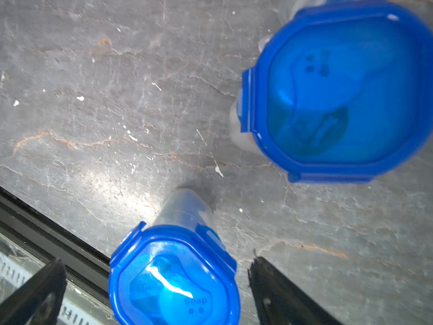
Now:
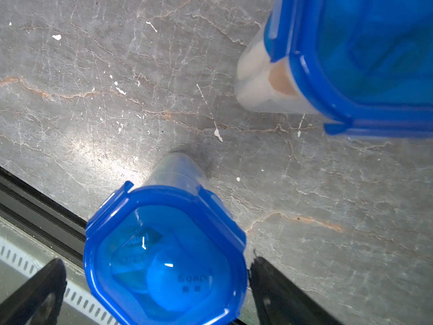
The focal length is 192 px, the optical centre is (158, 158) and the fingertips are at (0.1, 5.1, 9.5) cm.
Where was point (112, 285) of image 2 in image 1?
[132, 310]
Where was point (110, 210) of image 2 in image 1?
[128, 246]
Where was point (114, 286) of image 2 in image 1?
[134, 311]
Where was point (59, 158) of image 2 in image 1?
[81, 197]
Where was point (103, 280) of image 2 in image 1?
[124, 305]
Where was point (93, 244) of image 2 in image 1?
[116, 275]
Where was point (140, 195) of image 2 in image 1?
[152, 233]
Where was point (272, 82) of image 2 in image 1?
[248, 139]
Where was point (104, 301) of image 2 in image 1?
[126, 324]
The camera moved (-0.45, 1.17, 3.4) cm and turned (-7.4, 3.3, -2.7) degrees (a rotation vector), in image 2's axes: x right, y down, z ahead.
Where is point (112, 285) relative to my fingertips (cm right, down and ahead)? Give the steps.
In image 1: (132, 310)
Lens distortion: small, but non-square pixels can throw off triangulation
Estimated depth ≈ 9.4 cm
Right of the camera ≈ -2.3 cm
Down from the camera ≈ 5.8 cm
From the fingertips = (right, down, depth) − fingertips = (-2.3, 5.8, 9.4) − (0.1, 5.1, 9.5) = (-2.4, 0.7, -0.1) cm
Between the fingers? maybe
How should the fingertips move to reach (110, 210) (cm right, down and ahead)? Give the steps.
In image 1: (128, 246)
Lens distortion: small
Corrected for the turn = (128, 246) rotated by (7.4, -3.3, 2.7) degrees = (115, 217)
Parallax in y = 217 − 210 = 7 px, too small to triangulate
Estimated depth ≈ 9.1 cm
Right of the camera ≈ -2.3 cm
Down from the camera ≈ 2.3 cm
From the fingertips = (right, down, depth) − fingertips = (-2.3, 2.3, 9.1) − (0.1, 5.1, 9.5) = (-2.4, -2.8, -0.4) cm
Between the fingers? no
